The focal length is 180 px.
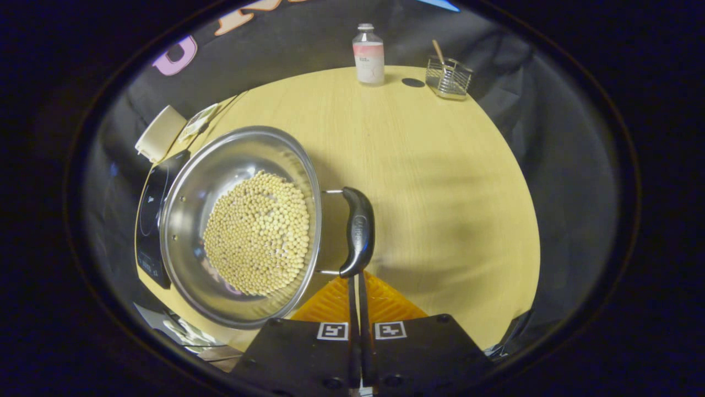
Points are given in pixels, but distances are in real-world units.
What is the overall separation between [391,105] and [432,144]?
123 mm

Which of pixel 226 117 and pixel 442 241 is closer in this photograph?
pixel 442 241

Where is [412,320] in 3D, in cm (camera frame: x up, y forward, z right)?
(-6.4, 6.3, 2.9)

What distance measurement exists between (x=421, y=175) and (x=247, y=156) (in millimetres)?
252

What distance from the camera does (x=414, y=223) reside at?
0.20m

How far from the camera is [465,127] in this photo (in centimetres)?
24.6

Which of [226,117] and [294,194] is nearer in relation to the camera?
[294,194]

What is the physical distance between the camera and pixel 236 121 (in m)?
0.33

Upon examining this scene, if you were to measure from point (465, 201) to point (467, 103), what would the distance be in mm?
282

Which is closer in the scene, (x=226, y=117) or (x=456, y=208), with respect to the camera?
(x=456, y=208)

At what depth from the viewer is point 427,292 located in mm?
169

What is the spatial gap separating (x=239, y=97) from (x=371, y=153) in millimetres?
527

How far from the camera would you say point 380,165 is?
0.23m

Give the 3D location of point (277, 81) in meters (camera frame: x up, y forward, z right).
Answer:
(0.426, 0.386, -0.233)

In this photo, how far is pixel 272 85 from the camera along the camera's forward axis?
1.251 feet

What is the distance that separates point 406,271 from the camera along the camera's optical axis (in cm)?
18.2

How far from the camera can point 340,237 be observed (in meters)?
0.20
